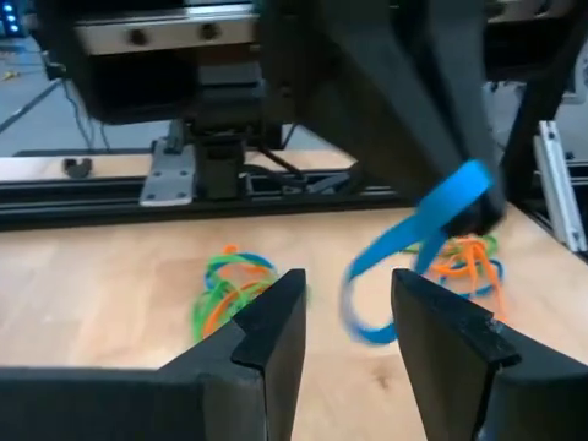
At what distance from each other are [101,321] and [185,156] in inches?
10.16

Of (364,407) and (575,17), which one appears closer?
(575,17)

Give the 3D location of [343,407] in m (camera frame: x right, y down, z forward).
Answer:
(0.032, 0.120, 0.251)

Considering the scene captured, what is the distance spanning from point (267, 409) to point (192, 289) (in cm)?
29.3

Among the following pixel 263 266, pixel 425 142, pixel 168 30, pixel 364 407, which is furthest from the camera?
pixel 263 266

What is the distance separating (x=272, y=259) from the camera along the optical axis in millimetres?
377

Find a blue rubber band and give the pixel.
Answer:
[412,251]

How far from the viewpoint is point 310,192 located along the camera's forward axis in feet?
1.463

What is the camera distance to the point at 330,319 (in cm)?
31.5

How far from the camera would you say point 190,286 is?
1.125 feet

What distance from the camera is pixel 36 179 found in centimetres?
45.6

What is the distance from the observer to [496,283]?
34.8 cm

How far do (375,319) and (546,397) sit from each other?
279mm

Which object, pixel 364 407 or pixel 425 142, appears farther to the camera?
pixel 364 407

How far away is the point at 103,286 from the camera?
340mm

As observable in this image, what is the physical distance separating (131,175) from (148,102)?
39.4cm

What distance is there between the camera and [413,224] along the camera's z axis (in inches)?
3.77

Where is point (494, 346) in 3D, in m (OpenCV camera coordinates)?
(0.033, 0.021, 0.063)
